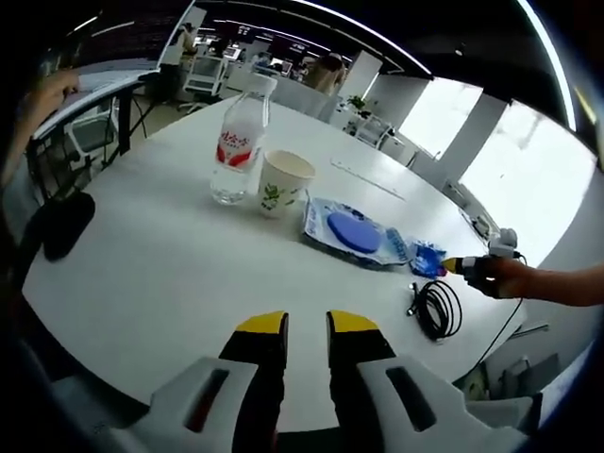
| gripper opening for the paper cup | 5.9 cm |
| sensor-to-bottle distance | 18.7 cm |
